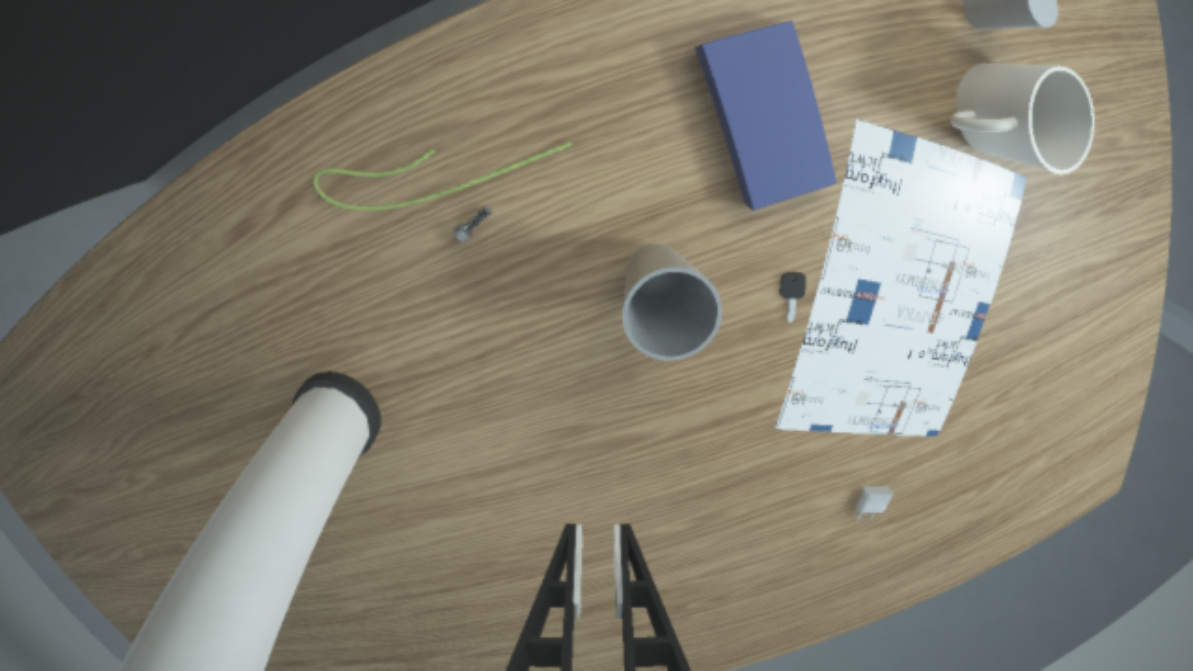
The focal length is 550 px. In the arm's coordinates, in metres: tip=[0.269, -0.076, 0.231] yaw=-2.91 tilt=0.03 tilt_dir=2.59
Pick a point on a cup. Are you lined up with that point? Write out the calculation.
Cup: pixel (668, 304)
Going straight down, the gripper lands at: (587, 230)
Offset right in the picture ≈ 0.063 m
Offset up in the picture ≈ -0.055 m
Picture right, in the arm's axes = (cos(yaw), sin(yaw)) = (cos(-2.91), sin(-2.91)) = (-0.973, -0.230)
Picture up, in the arm's axes = (-sin(yaw), cos(yaw)) = (0.230, -0.973)
Move = offset right × picture right + offset up × picture up = 0.063 × (-0.973, -0.230) + (-0.055) × (0.230, -0.973) = (-0.074, 0.039) m
New position = tip + move = (0.269, -0.076) + (-0.074, 0.039) = (0.195, -0.037) m
Length of the move = √((-0.074)² + 0.039²) = 0.084 m
Lined up (within 0.02 m)? 0.084 ≥ 0.02, so no
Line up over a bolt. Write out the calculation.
Bolt: pixel (466, 228)
Going straight down, the gripper lands at: (587, 230)
Offset right in the picture ≈ -0.094 m
Offset up in the picture ≈ 0.008 m
Picture right, in the arm's axes = (cos(yaw), sin(yaw)) = (cos(-2.91), sin(-2.91)) = (-0.973, -0.230)
Picture up, in the arm's axes = (-sin(yaw), cos(yaw)) = (0.230, -0.973)
Move = offset right × picture right + offset up × picture up = -0.094 × (-0.973, -0.230) + 0.008 × (0.230, -0.973) = (0.093, 0.014) m
New position = tip + move = (0.269, -0.076) + (0.093, 0.014) = (0.362, -0.062) m
Length of the move = √(0.093² + 0.014²) = 0.094 m
Lined up before moving (within 0.02 m)? 0.094 ≥ 0.02, so no
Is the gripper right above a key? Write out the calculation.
Key: pixel (793, 289)
Going straight down, the gripper lands at: (587, 230)
Offset right in the picture ≈ 0.175 m
Offset up in the picture ≈ -0.050 m
Picture right, in the arm's axes = (cos(yaw), sin(yaw)) = (cos(-2.91), sin(-2.91)) = (-0.973, -0.230)
Picture up, in the arm's axes = (-sin(yaw), cos(yaw)) = (0.230, -0.973)
Move = offset right × picture right + offset up × picture up = 0.175 × (-0.973, -0.230) + (-0.050) × (0.230, -0.973) = (-0.182, 0.008) m
New position = tip + move = (0.269, -0.076) + (-0.182, 0.008) = (0.087, -0.068) m
Length of the move = √((-0.182)² + 0.008²) = 0.182 m
Lined up (within 0.02 m)? 0.182 ≥ 0.02, so no
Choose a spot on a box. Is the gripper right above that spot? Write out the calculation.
Box: pixel (768, 114)
Going straight down, the gripper lands at: (587, 230)
Offset right in the picture ≈ 0.134 m
Offset up in the picture ≈ 0.097 m
Picture right, in the arm's axes = (cos(yaw), sin(yaw)) = (cos(-2.91), sin(-2.91)) = (-0.973, -0.230)
Picture up, in the arm's axes = (-sin(yaw), cos(yaw)) = (0.230, -0.973)
Move = offset right × picture right + offset up × picture up = 0.134 × (-0.973, -0.230) + 0.097 × (0.230, -0.973) = (-0.108, -0.125) m
New position = tip + move = (0.269, -0.076) + (-0.108, -0.125) = (0.161, -0.201) m
Length of the move = √((-0.108)² + (-0.125)²) = 0.165 m
Lined up (within 0.02 m)? 0.165 ≥ 0.02, so no
